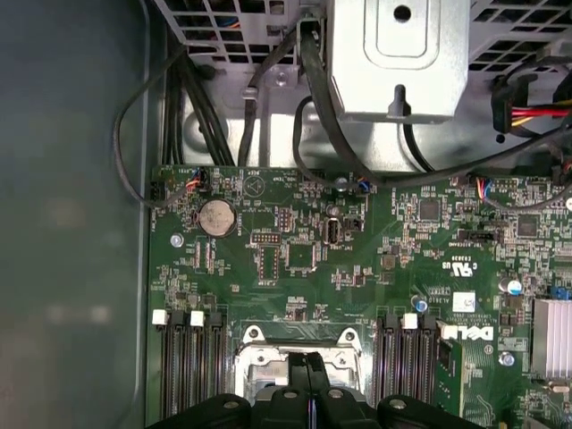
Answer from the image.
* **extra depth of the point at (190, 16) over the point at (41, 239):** 4.3 centimeters
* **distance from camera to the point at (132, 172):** 18.6 centimeters
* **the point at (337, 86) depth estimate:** 12.4 centimeters
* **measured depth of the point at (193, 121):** 22.1 centimeters
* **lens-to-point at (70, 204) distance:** 13.4 centimeters
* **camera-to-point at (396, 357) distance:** 20.2 centimeters
